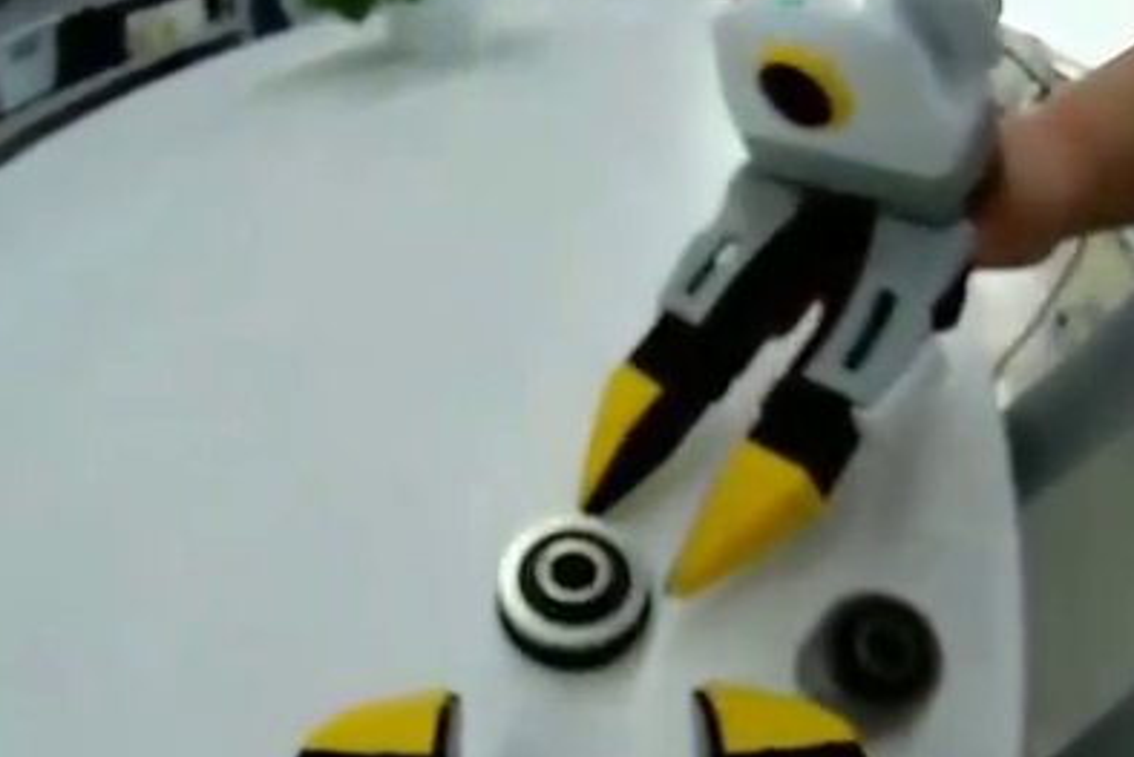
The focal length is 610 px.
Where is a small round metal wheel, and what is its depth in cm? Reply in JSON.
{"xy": [574, 585], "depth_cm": 16.1}
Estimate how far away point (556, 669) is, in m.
0.16
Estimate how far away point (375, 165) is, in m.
0.41
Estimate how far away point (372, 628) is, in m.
0.17
